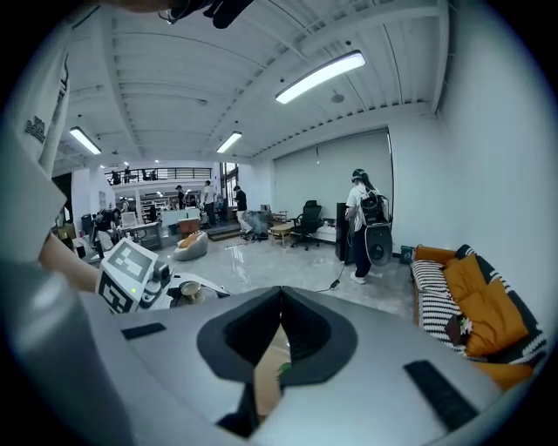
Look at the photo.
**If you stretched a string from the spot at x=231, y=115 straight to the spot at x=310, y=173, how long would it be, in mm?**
2469 millimetres

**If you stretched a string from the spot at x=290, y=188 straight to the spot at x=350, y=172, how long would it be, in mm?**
1933 millimetres

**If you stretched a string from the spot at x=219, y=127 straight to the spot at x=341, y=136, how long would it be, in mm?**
2862 millimetres

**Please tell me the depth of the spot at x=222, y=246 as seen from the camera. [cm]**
355.2 centimetres

